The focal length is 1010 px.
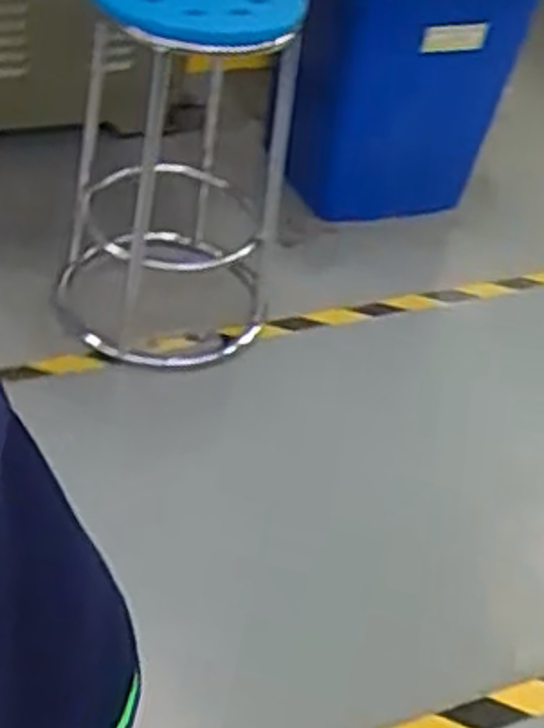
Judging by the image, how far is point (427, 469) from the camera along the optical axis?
163.5cm

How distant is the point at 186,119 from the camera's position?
2.500 meters

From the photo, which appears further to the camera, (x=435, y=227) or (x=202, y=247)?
(x=435, y=227)

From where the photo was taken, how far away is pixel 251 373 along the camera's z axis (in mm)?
1776

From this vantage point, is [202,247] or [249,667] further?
[202,247]

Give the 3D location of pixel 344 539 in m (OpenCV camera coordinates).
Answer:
(0.106, 0.254, 1.525)

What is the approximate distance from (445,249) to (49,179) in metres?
0.884

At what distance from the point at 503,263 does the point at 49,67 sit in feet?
3.505

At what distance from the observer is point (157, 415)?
1662 millimetres

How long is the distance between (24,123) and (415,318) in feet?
3.099

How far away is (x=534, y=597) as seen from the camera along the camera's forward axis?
1.481 m

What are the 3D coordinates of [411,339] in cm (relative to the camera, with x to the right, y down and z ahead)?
(25.5, -4.7, 187.4)

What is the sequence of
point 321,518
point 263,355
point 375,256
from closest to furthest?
point 321,518
point 263,355
point 375,256

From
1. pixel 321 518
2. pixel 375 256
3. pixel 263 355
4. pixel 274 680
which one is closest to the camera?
pixel 274 680

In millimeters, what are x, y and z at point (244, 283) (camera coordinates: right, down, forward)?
(-54, -155, 1938)

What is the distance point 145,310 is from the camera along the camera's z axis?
1.880 meters

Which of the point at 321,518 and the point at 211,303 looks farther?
the point at 211,303

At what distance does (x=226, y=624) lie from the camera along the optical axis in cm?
139.9

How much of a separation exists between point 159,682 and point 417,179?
1294 mm

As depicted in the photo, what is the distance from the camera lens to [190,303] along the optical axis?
1.891 metres

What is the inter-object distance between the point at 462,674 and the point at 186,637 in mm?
363

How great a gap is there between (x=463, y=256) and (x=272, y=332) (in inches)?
23.38

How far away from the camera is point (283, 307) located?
199.3 centimetres
